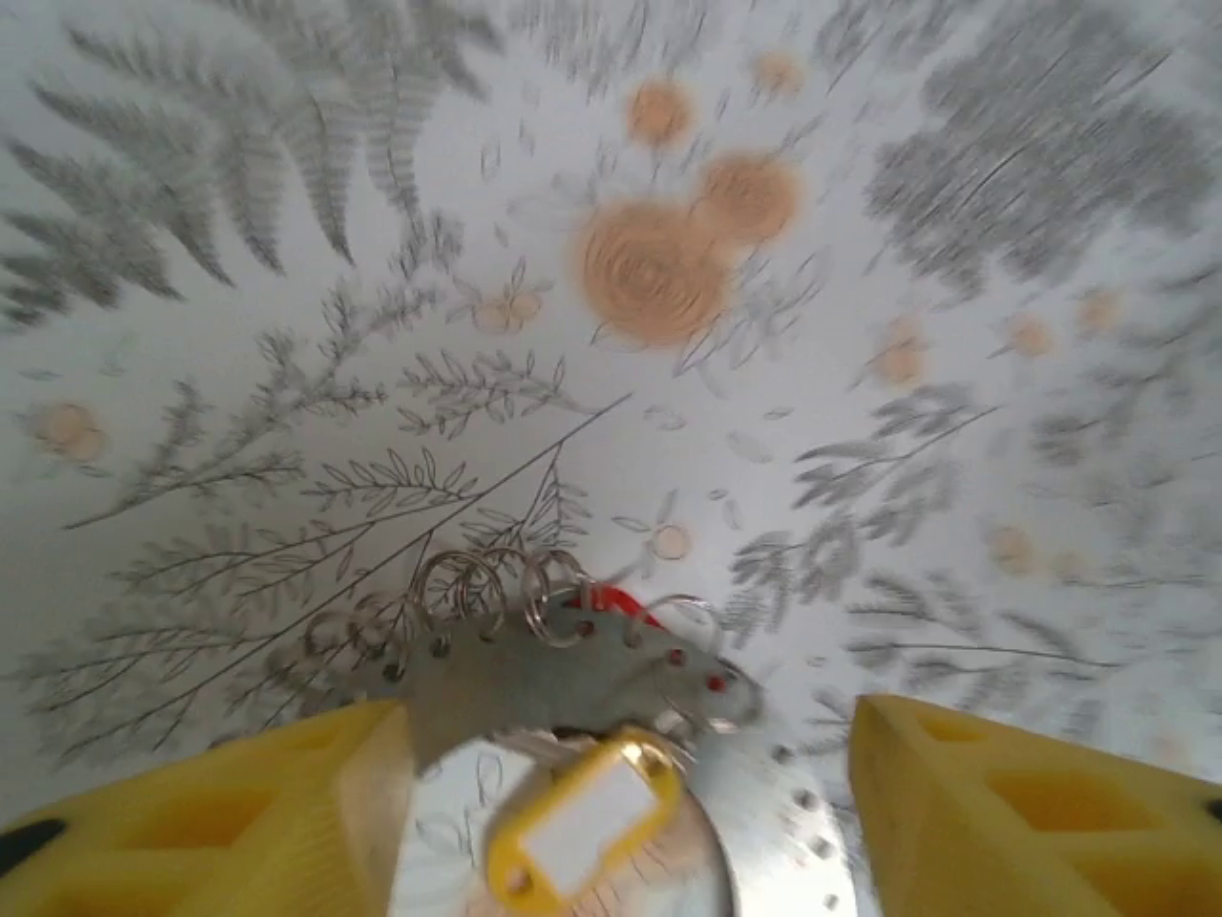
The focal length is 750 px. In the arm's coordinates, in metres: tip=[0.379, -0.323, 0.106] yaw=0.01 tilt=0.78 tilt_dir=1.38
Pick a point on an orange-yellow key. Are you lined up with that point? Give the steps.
Orange-yellow key: at (621, 791)
Where the gripper would land if it went straight down: (560, 716)
Offset right in the picture ≈ 0.014 m
Offset up in the picture ≈ -0.017 m
Picture right, in the arm's axes = (cos(yaw), sin(yaw)) = (cos(0.01), sin(0.01)) = (1.000, 0.010)
Picture up, in the arm's axes = (-sin(yaw), cos(yaw)) = (-0.010, 1.000)
Move = offset right × picture right + offset up × picture up = 0.014 × (1.000, 0.010) + (-0.017) × (-0.010, 1.000) = (0.014, -0.017) m
Goal = tip + move = (0.379, -0.323) + (0.014, -0.017) = (0.393, -0.340) m
Length of the move = √(0.014² + (-0.017)²) = 0.022 m
Lined up (within 0.02 m)? 0.022 ≥ 0.02, so no
